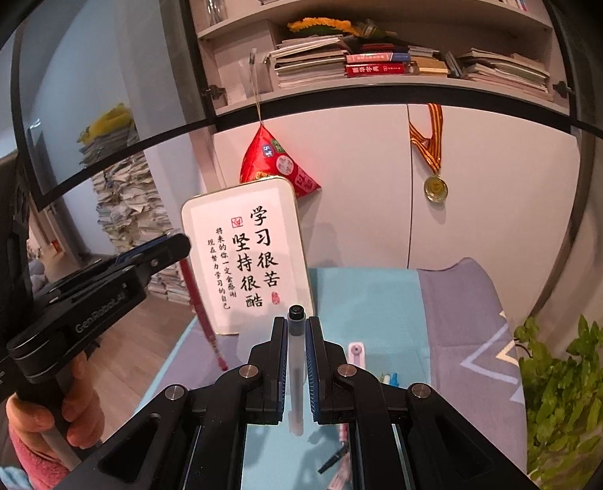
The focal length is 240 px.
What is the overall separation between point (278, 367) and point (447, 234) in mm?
630

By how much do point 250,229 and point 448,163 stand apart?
18.29 inches

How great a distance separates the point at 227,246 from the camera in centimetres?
37.2

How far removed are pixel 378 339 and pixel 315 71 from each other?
0.608m

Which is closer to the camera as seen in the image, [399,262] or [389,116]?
[389,116]

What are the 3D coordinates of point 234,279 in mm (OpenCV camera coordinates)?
(-108, 55, 378)

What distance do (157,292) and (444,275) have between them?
156.3cm

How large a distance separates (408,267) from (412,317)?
33.4 centimetres

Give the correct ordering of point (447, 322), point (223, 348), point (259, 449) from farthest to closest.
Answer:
point (223, 348) → point (447, 322) → point (259, 449)

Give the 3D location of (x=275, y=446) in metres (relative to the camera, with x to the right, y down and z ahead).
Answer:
(-0.031, 0.248, 0.221)

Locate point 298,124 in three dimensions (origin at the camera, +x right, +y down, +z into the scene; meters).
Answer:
(-0.005, -0.290, 0.534)

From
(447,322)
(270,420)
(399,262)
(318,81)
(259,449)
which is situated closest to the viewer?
(270,420)

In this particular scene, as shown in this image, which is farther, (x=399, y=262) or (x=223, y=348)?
(x=399, y=262)

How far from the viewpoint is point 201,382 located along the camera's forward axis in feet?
1.033

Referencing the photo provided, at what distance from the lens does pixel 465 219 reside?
52.2 centimetres

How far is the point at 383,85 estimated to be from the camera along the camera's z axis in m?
0.441

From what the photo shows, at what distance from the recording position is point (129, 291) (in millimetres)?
86

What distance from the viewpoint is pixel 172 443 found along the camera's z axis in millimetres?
41

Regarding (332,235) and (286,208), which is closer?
(286,208)

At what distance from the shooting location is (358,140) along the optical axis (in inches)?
20.30

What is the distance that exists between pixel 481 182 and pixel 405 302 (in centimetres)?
36.7

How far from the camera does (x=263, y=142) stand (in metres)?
0.524

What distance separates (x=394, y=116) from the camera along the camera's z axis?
457 mm
